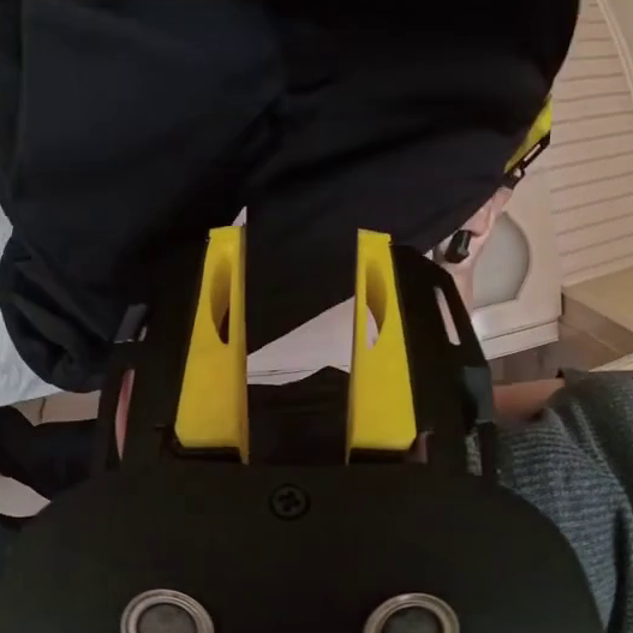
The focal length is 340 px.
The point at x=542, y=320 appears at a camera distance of 1.80 m.
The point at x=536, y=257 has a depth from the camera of 1.69 m.
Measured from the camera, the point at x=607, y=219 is 1.56 m away.
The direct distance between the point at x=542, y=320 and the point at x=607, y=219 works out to 0.75 m.
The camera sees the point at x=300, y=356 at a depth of 2.07 m.
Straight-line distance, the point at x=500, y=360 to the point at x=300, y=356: 1.21 m.
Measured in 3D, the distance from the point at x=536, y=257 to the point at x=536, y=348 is 0.56 m.
